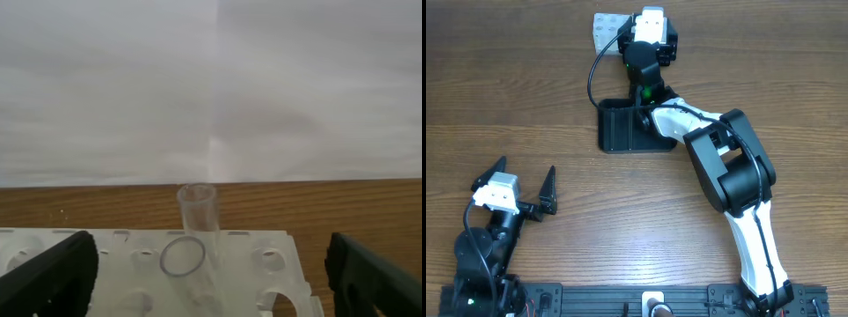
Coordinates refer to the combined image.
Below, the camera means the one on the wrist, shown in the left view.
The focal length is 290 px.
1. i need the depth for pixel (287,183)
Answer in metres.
That's 0.333 metres.
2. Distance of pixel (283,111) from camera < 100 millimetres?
nope
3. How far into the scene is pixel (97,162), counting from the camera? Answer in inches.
About 12.0 inches.
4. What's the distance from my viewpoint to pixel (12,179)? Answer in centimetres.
It's 31.1 centimetres away.
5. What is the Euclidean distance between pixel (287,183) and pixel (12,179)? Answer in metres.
approx 0.305 metres
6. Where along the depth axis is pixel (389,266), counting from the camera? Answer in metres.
I'd estimate 0.074 metres.
